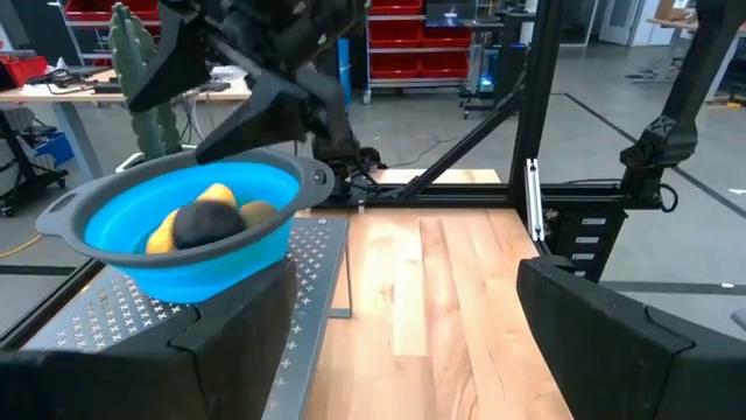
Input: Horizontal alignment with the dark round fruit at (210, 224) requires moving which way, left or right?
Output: left
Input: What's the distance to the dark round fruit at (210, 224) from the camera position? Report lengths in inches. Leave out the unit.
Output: 11.7
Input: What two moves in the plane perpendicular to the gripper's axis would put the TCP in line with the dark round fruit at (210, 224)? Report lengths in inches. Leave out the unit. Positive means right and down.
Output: [-5.6, 2.2]
